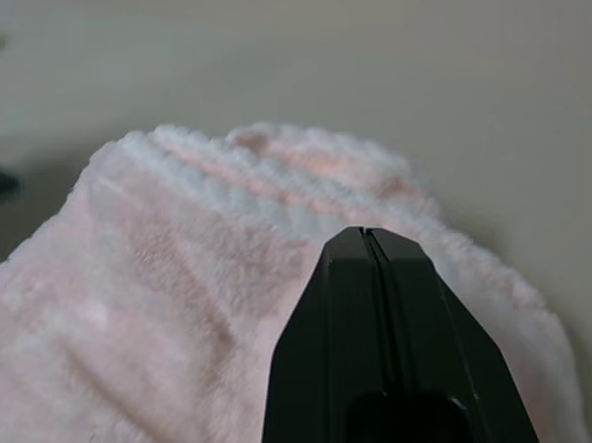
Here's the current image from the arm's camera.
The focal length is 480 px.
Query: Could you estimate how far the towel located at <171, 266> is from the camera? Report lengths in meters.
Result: In camera coordinates, the towel located at <171, 266> has a depth of 0.127 m.
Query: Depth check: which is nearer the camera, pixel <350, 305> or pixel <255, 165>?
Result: Of pixel <350, 305> and pixel <255, 165>, the camera is closer to pixel <350, 305>.
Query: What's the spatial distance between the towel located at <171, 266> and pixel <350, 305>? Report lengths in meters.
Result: The 3D distance between the towel located at <171, 266> and pixel <350, 305> comes to 0.072 m.
